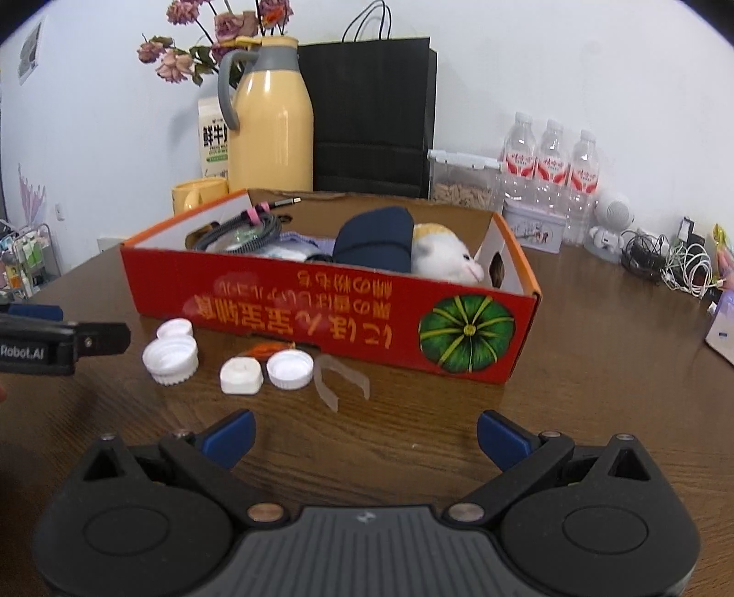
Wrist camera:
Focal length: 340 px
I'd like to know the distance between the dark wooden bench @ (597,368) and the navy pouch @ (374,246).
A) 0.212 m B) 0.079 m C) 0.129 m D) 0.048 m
A
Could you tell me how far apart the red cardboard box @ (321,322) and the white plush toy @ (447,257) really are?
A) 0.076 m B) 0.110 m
B
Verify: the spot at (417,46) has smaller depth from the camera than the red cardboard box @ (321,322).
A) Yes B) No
B
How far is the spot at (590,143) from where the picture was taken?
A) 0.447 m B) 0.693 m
A
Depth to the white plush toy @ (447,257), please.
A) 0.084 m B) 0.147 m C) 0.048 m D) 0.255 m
D
